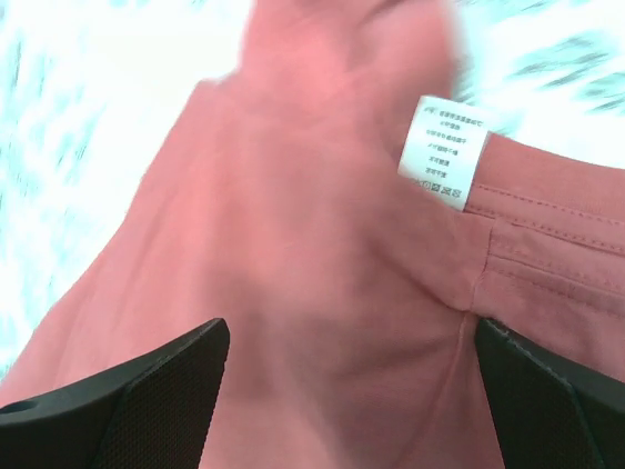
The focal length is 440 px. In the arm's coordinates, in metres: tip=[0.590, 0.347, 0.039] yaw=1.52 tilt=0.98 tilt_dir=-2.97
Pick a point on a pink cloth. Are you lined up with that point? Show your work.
Pink cloth: pixel (274, 221)
Where the gripper would land if lowered straight down: (352, 327)
Offset right in the image ~ -0.032 m
Offset up in the image ~ 0.038 m
Image right, in the arm's axes = (cos(yaw), sin(yaw)) = (cos(1.52), sin(1.52)) = (0.051, 0.999)
Image up, in the arm's axes = (-sin(yaw), cos(yaw)) = (-0.999, 0.051)
Move = offset right * image right + offset up * image up = -0.032 * (0.051, 0.999) + 0.038 * (-0.999, 0.051) = (-0.040, -0.030) m
Goal = tip + move = (0.590, 0.347) + (-0.040, -0.030) = (0.550, 0.317) m
Distance to move = sqrt((-0.040)**2 + (-0.030)**2) = 0.050 m
Lined up (within 0.02 m)? 0.050 >= 0.02, so no
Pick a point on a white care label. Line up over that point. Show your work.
White care label: pixel (447, 133)
Where the gripper would land if lowered straight down: (352, 327)
Offset right in the image ~ 0.032 m
Offset up in the image ~ 0.069 m
Image right, in the arm's axes = (cos(yaw), sin(yaw)) = (cos(1.52), sin(1.52)) = (0.051, 0.999)
Image up, in the arm's axes = (-sin(yaw), cos(yaw)) = (-0.999, 0.051)
Move = offset right * image right + offset up * image up = 0.032 * (0.051, 0.999) + 0.069 * (-0.999, 0.051) = (-0.067, 0.035) m
Goal = tip + move = (0.590, 0.347) + (-0.067, 0.035) = (0.523, 0.382) m
Distance to move = sqrt((-0.067)**2 + 0.035**2) = 0.076 m
Lined up before the move (within 0.02 m)? 0.076 >= 0.02, so no
